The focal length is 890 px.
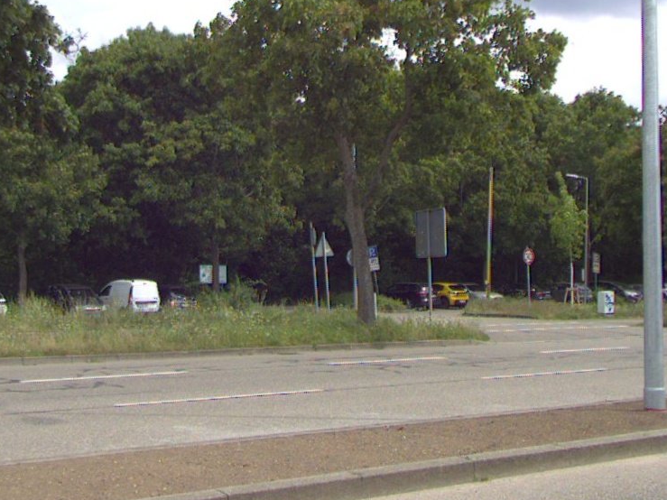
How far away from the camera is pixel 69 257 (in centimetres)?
4280

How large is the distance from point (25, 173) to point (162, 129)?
23.4ft

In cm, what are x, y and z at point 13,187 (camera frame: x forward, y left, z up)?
(3499, 1313, 248)

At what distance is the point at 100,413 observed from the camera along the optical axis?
8.58 m

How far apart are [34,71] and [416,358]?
11.0 meters

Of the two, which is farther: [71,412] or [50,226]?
[50,226]

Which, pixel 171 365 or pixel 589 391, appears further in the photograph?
pixel 171 365

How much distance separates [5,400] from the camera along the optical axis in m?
9.54

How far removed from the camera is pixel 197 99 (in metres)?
42.3

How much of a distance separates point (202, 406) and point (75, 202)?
29.4 meters

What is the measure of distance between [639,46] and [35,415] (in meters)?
6.79

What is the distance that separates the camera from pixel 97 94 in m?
41.4

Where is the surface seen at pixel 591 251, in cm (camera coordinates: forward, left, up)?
(6378, -1723, -9)

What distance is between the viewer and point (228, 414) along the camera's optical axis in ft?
28.4

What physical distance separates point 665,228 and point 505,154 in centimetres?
1332

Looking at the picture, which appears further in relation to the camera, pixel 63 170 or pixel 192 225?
pixel 192 225

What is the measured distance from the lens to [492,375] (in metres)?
12.7

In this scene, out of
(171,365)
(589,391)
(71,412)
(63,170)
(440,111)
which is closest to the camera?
(71,412)

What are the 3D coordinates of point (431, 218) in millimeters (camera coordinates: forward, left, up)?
(24750, -2582, 802)

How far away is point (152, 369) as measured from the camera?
43.4 ft

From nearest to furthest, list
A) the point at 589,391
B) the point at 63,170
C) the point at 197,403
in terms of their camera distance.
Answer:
the point at 197,403, the point at 589,391, the point at 63,170

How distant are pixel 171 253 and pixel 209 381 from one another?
36.3 m

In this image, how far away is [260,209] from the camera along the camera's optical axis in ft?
141
